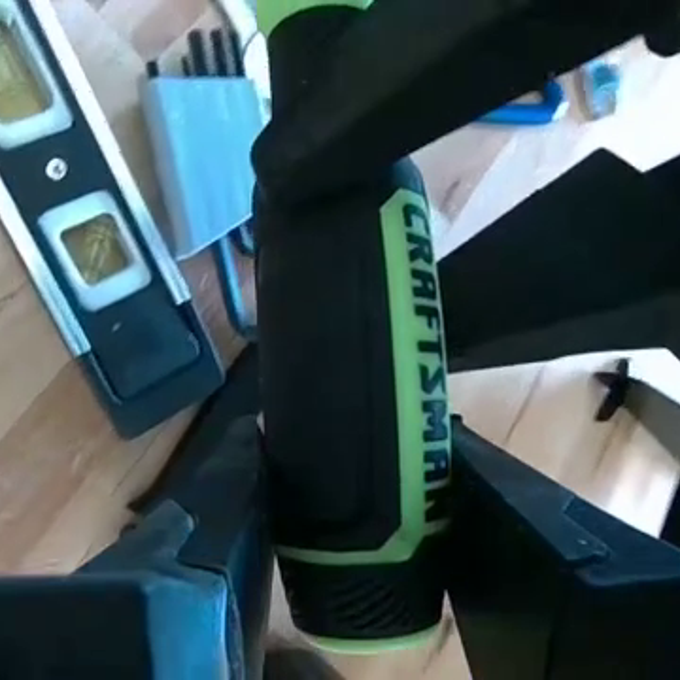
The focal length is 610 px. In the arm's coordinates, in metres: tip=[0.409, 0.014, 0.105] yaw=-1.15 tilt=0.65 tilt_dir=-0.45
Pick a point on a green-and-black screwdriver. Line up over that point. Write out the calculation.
Green-and-black screwdriver: at (342, 323)
Where the gripper would land: (171, 412)
Offset right in the picture ≈ -0.021 m, after correcting for the viewing angle (in raw pixels, the point is right of the landing spot)
Offset up in the picture ≈ 0.020 m
Picture right, in the arm's axes = (cos(yaw), sin(yaw)) = (cos(-1.15), sin(-1.15)) = (0.408, -0.913)
Picture up, in the arm's axes = (-sin(yaw), cos(yaw)) = (0.913, 0.408)
Move = offset right × picture right + offset up × picture up = -0.021 × (0.408, -0.913) + 0.020 × (0.913, 0.408) = (0.010, 0.027) m
New position = tip + move = (0.409, 0.014) + (0.010, 0.027) = (0.419, 0.041) m
Length of the move = √(0.010² + 0.027²) = 0.029 m
Already lined up (within 0.02 m)? 0.029 ≥ 0.02, so no
